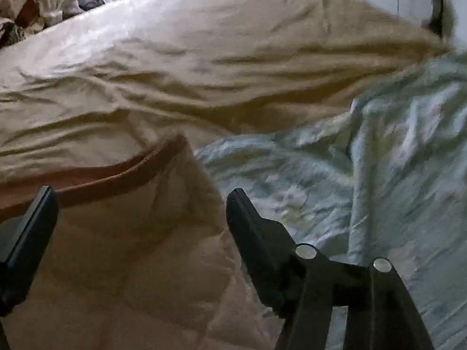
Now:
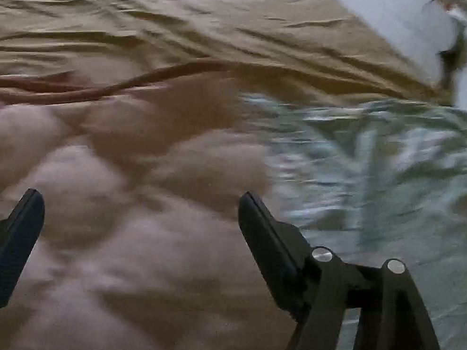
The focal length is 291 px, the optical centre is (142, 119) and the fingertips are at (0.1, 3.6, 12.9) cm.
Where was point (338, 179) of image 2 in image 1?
[334, 202]
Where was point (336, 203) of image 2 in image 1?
[334, 229]
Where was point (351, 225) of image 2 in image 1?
[353, 247]
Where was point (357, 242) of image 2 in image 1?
[360, 261]
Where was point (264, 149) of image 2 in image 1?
[257, 193]
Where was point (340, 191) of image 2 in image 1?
[337, 214]
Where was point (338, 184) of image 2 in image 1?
[334, 208]
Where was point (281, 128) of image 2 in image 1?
[272, 165]
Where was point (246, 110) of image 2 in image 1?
[234, 158]
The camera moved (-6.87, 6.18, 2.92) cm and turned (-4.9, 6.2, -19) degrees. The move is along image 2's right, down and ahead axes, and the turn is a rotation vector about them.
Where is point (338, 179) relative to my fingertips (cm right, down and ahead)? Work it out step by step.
In image 1: (334, 202)
Lens distortion: too large to triangulate
Depth ≈ 26.1 cm
Right of the camera ≈ 21.6 cm
Down from the camera ≈ 6.7 cm
Offset = (right, down, depth) - fingertips = (21.6, 6.7, 26.1) - (0.1, 3.6, 12.9) = (21.5, 3.1, 13.2) cm
Between the fingers? no
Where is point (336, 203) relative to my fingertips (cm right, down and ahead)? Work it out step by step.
In image 1: (334, 229)
Lens distortion: too large to triangulate
Depth ≈ 23.9 cm
Right of the camera ≈ 19.8 cm
Down from the camera ≈ 8.6 cm
Offset = (right, down, depth) - fingertips = (19.8, 8.6, 23.9) - (0.1, 3.6, 12.9) = (19.7, 5.0, 11.0) cm
Between the fingers? no
